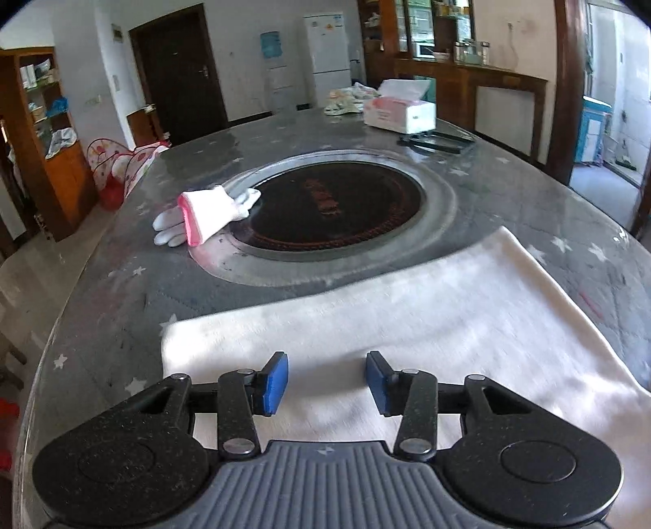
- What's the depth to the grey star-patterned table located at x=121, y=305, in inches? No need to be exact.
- About 10 in.
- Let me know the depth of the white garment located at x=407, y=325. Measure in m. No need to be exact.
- About 0.19 m.
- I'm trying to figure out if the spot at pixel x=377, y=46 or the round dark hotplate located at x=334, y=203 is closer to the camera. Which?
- The round dark hotplate located at x=334, y=203.
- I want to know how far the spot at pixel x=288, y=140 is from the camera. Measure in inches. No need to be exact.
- About 22 in.
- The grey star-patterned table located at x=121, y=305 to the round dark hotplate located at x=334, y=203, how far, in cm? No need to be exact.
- About 26 cm.
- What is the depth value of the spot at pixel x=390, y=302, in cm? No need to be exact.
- About 20 cm.
